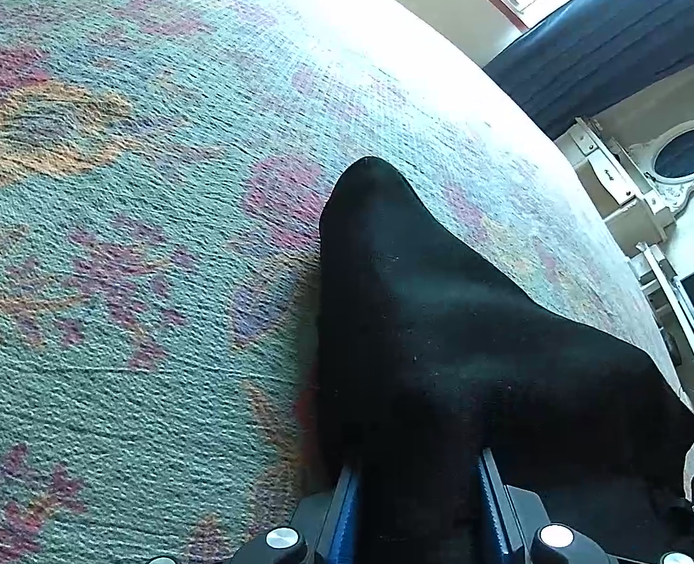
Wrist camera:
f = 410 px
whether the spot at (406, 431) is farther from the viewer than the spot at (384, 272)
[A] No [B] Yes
A
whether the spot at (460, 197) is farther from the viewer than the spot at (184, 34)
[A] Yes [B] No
A
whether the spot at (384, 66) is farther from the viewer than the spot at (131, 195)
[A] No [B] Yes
B
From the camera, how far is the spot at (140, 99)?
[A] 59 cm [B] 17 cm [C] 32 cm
B
